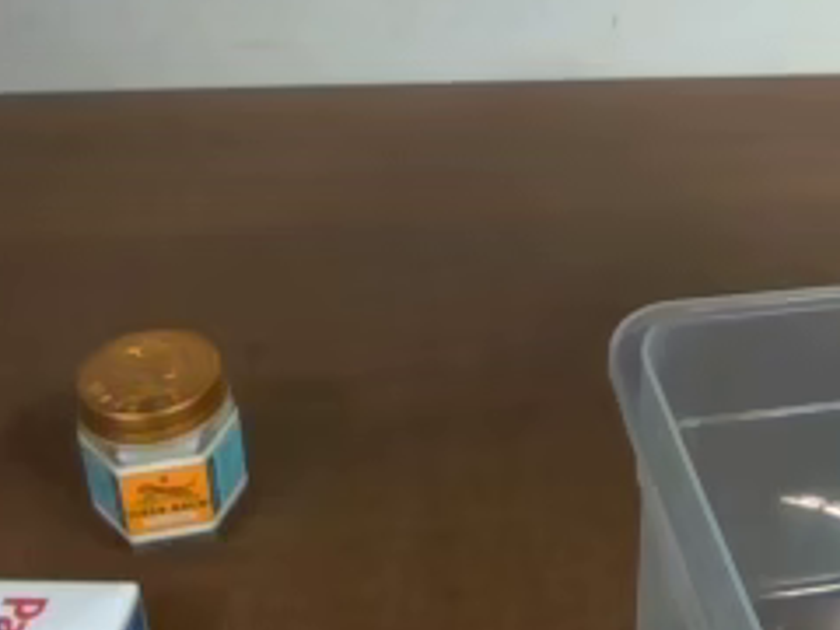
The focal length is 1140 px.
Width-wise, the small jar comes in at 41 millimeters.
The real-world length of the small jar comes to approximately 58 millimeters.
